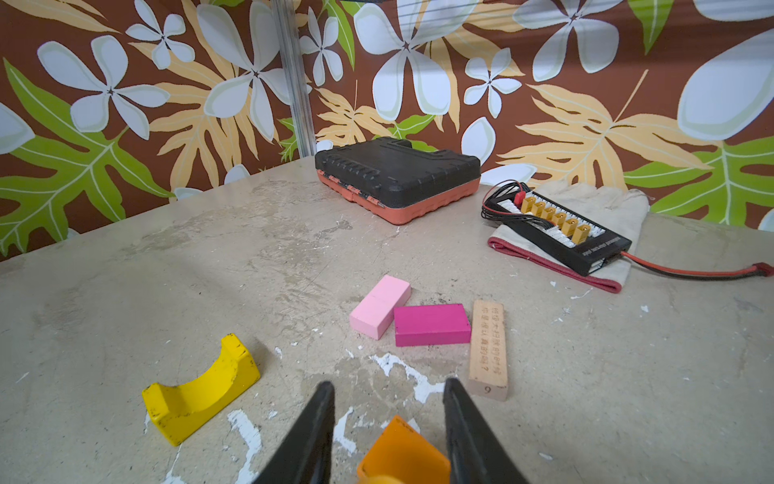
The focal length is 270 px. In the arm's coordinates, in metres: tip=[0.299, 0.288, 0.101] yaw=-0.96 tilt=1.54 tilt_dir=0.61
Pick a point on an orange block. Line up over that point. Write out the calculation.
Orange block: at (404, 457)
Where the gripper would land: (389, 467)
Offset right in the picture ≈ 0.007 m
Offset up in the picture ≈ 0.003 m
Picture right, in the arm's axes = (cos(yaw), sin(yaw)) = (cos(-0.96), sin(-0.96)) = (0.574, -0.819)
Picture up, in the arm's axes = (-sin(yaw), cos(yaw)) = (0.819, 0.574)
Move = offset right × picture right + offset up × picture up = 0.007 × (0.574, -0.819) + 0.003 × (0.819, 0.574) = (0.006, -0.004) m
Target = tip + move = (0.299, 0.288) + (0.006, -0.004) = (0.305, 0.284) m
Distance to move = √(0.006² + (-0.004)²) = 0.007 m
Already lined up (within 0.02 m)? 0.007 < 0.02, so yes
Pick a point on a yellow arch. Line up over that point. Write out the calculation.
Yellow arch: at (200, 394)
Where the gripper would land: (389, 467)
Offset right in the picture ≈ -0.128 m
Offset up in the picture ≈ 0.058 m
Picture right, in the arm's axes = (cos(yaw), sin(yaw)) = (cos(-0.96), sin(-0.96)) = (0.574, -0.819)
Picture up, in the arm's axes = (-sin(yaw), cos(yaw)) = (0.819, 0.574)
Move = offset right × picture right + offset up × picture up = -0.128 × (0.574, -0.819) + 0.058 × (0.819, 0.574) = (-0.026, 0.138) m
Target = tip + move = (0.299, 0.288) + (-0.026, 0.138) = (0.273, 0.426) m
Distance to move = √((-0.026)² + 0.138²) = 0.140 m
Already lined up (within 0.02 m)? 0.140 ≥ 0.02, so no
